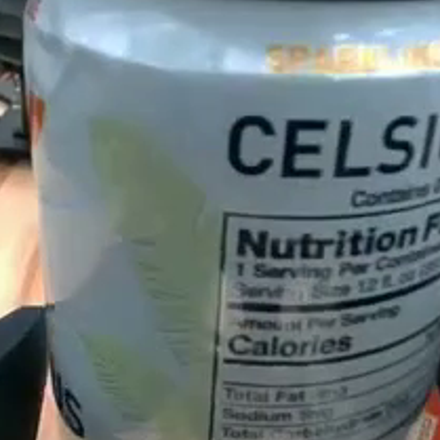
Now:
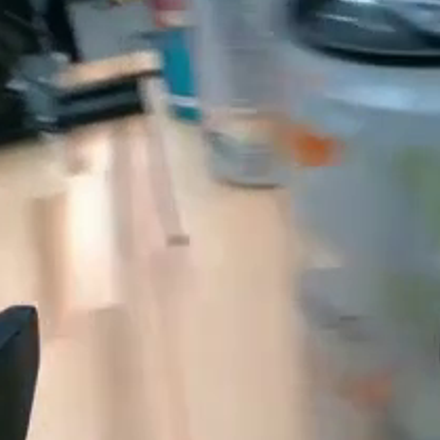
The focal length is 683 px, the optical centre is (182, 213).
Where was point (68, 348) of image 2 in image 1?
hidden
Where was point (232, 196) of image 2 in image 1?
hidden
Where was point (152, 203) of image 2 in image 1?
hidden
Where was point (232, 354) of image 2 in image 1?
out of view
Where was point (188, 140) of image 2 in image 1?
hidden
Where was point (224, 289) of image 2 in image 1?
hidden
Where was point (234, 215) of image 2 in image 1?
hidden
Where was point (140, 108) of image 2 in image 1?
hidden
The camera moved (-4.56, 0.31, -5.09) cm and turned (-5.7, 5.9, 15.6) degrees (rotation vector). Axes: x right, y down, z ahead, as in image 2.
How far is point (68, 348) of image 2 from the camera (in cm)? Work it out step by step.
In image 1: hidden, so can't triangulate
Depth by eye ≈ 48.9 cm
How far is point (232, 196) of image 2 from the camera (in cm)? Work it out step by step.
In image 1: hidden, so can't triangulate
Depth by eye ≈ 35.1 cm
